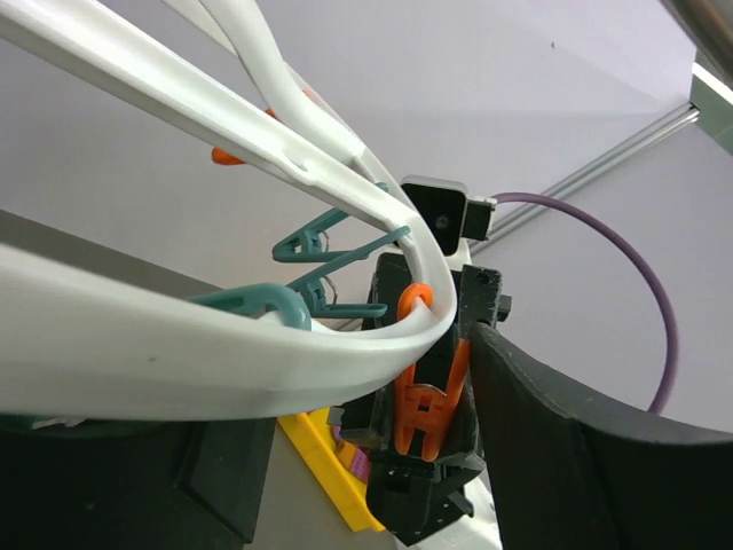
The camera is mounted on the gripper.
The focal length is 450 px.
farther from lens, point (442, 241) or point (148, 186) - Point (148, 186).
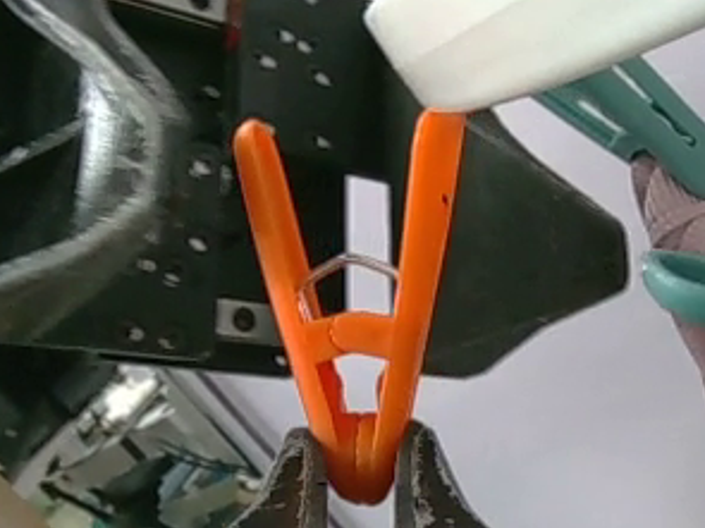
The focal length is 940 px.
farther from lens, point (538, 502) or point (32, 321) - Point (538, 502).
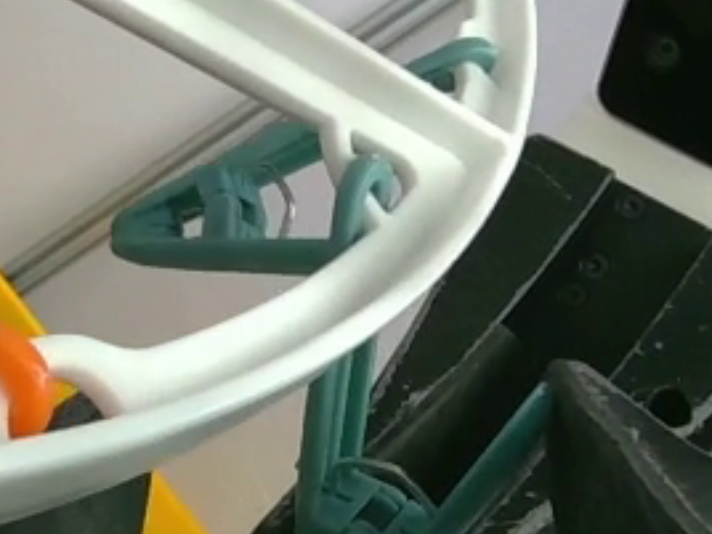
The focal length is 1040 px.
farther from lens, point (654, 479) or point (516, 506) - Point (516, 506).
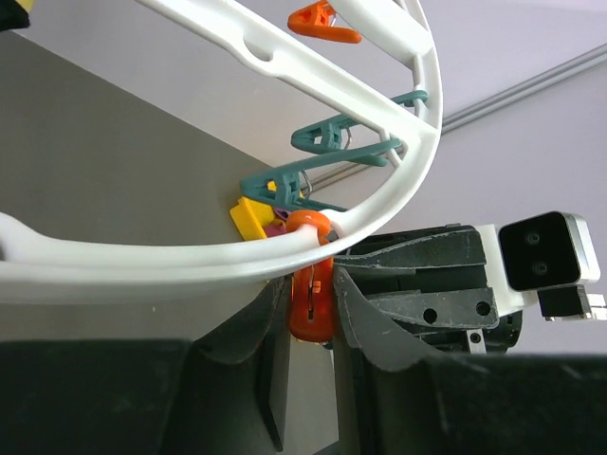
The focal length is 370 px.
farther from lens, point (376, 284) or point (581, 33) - Point (581, 33).
